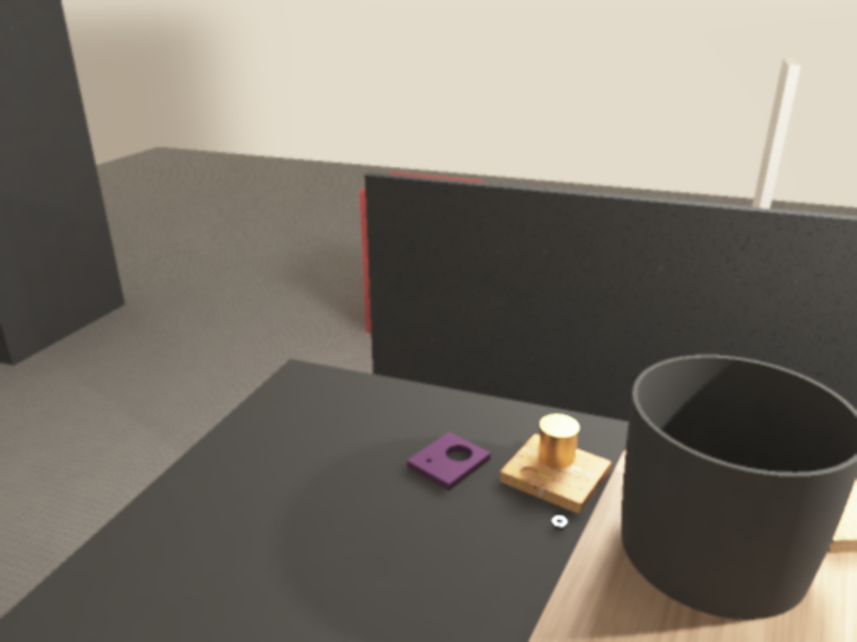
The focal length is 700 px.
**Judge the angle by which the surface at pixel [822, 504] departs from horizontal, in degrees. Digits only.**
89

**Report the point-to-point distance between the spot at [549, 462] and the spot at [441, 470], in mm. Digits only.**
122

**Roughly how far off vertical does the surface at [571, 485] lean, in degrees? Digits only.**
90

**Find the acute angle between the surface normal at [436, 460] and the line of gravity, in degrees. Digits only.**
0

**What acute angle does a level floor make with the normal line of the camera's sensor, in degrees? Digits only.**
26

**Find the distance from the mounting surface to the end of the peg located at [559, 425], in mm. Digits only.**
43

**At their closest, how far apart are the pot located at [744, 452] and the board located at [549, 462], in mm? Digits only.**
39

